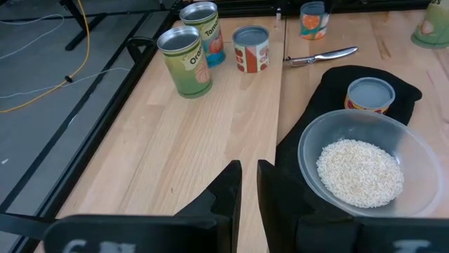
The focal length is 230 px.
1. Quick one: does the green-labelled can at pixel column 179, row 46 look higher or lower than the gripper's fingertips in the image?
higher
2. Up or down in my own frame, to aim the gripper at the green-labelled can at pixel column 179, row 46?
up
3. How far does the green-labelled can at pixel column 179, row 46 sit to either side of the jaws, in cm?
8.6 cm left
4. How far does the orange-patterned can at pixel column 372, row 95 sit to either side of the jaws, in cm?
21.3 cm right
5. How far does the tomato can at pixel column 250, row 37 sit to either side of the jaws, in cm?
3.0 cm right
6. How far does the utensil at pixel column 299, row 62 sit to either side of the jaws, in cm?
14.2 cm right
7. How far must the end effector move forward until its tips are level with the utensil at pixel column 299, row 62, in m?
0.397 m
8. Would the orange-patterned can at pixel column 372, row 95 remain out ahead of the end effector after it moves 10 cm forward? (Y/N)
Y
